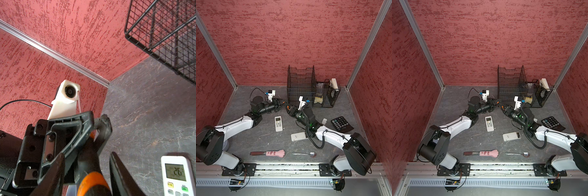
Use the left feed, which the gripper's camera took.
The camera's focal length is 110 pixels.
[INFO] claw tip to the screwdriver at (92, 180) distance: 1.9 centimeters.
